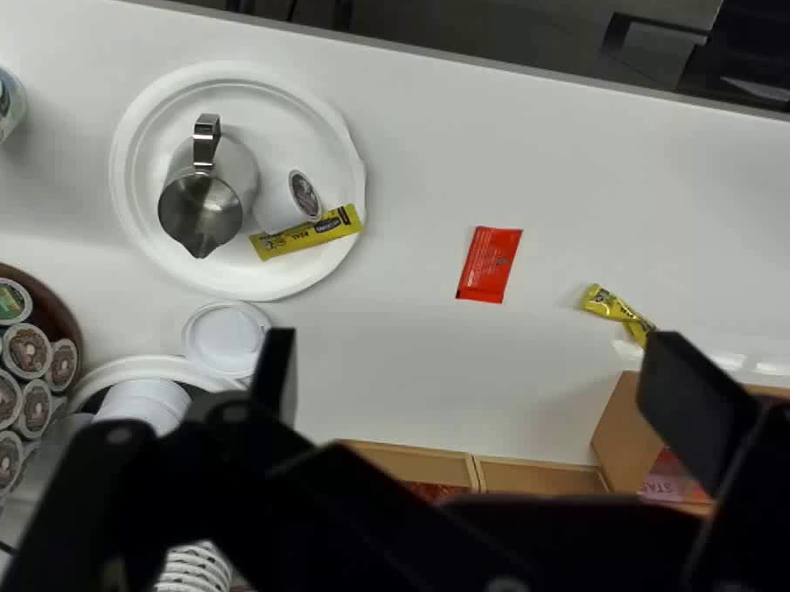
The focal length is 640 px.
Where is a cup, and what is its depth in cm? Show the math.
Location: (290, 205)
Endpoints: (255, 219), (314, 189)
Apparent size = √((314 − 255)² + (219 − 189)²) = 66 px
Real size ≈ 5.8 cm
Depth = focal length × real size / apparent size = 640 × 5.8 / 66 = 56.2 cm
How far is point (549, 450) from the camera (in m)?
0.77
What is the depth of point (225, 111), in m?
0.54
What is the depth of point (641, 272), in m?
0.64
